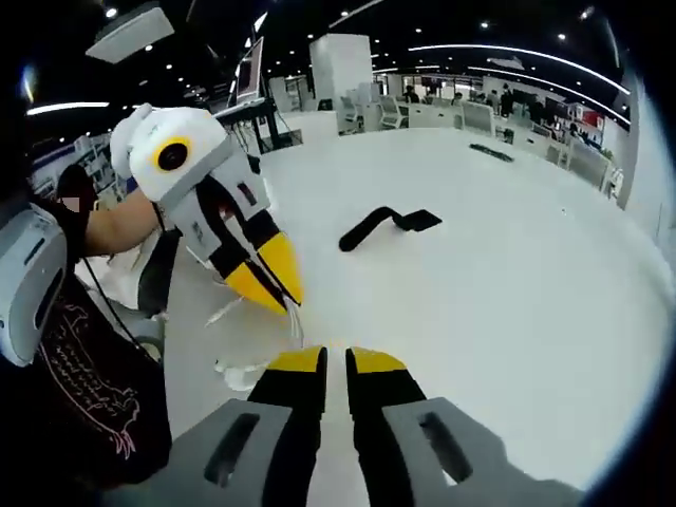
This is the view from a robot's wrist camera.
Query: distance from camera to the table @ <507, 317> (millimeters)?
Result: 147 millimeters
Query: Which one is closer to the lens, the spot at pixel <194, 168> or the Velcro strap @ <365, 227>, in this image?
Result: the spot at pixel <194, 168>
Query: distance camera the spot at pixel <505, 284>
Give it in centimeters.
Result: 17 centimeters
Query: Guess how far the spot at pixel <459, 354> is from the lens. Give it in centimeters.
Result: 13 centimeters
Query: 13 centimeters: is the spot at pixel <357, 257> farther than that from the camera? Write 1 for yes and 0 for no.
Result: 1
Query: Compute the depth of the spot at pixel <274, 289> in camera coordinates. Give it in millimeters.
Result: 161 millimeters
